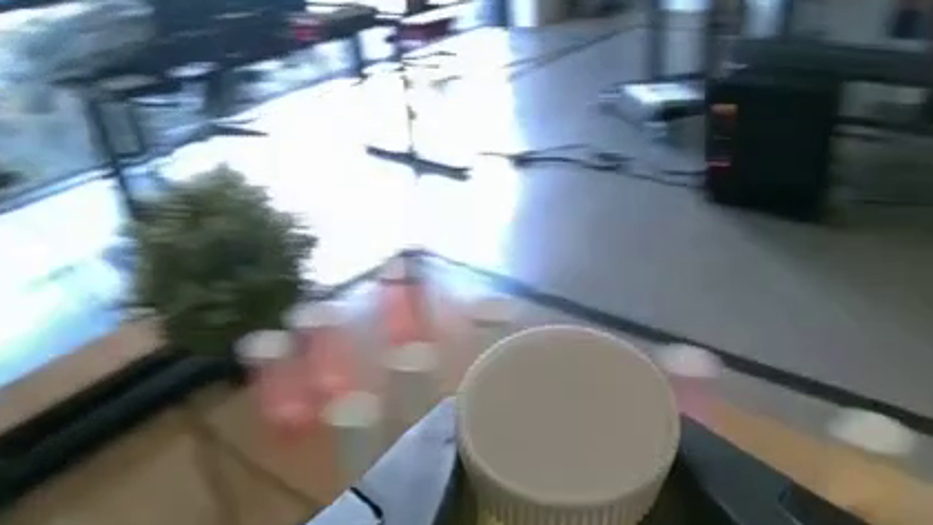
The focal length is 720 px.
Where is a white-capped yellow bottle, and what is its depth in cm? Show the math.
Position in the image: (570, 426)
Edge pixels: (480, 513), (654, 495)
Apparent span = sqrt((654 - 480)^2 + (513 - 495)^2) = 175 px
Physical span ≈ 2.0 cm
Distance = focal length * physical span / apparent span = 720 * 2.0 / 175 = 8.2 cm
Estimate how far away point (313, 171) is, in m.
3.42
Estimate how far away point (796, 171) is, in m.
2.67
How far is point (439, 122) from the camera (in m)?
3.83
